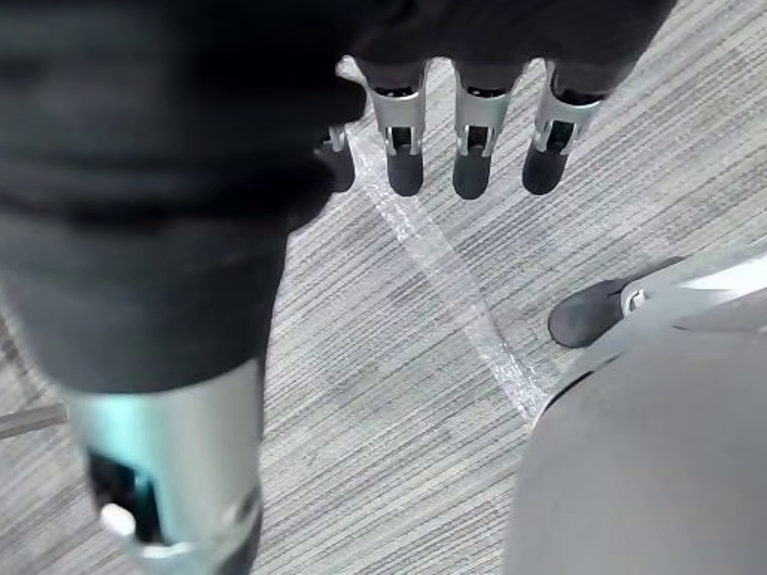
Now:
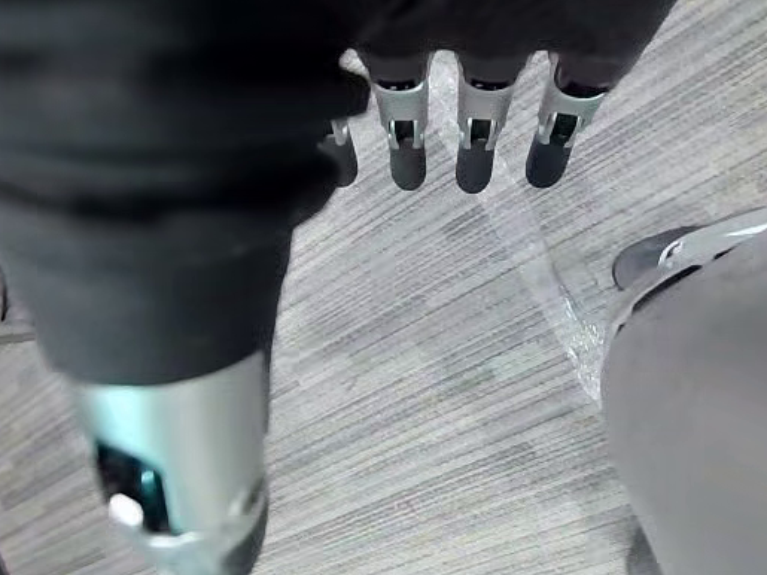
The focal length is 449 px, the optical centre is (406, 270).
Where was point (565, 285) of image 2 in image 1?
[508, 342]
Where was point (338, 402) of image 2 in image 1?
[301, 478]
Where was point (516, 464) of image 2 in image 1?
[480, 524]
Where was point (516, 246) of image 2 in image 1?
[459, 308]
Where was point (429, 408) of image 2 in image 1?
[391, 476]
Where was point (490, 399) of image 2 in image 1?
[450, 461]
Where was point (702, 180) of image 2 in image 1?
[618, 237]
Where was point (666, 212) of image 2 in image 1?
[590, 267]
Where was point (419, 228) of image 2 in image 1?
[366, 297]
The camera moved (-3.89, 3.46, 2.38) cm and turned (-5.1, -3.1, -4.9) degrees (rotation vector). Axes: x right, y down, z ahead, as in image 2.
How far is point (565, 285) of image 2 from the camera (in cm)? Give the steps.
In image 1: (508, 342)
Lens distortion: small
With the camera's turn undone = (508, 342) rotated by (5.1, 3.1, 4.9) degrees = (528, 312)
Shift in x = 528 − 565 = -37 px
Pixels from centre = 528 − 406 = 122 px
Depth = (focal length × move right − pixels from centre × move ahead) ÷ shift = (449 × (-3.89) − 122 × 2.38) ÷ (-37) = (-1746.61 − 290.36) ÷ (-37) = -2036.97 ÷ (-37) = 55.1 cm
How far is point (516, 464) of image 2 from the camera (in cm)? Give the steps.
In image 1: (480, 524)
Lens distortion: small
With the camera's turn undone = (480, 524) rotated by (5.1, 3.1, 4.9) degrees = (482, 482)
Shift in x = 482 − 516 = -34 px
Pixels from centre = 482 − 406 = 76 px
Depth = (focal length × move right − pixels from centre × move ahead) ÷ shift = (449 × (-3.89) − 76 × 2.38) ÷ (-34) = (-1746.61 − 180.88) ÷ (-34) = -1927.49 ÷ (-34) = 56.7 cm
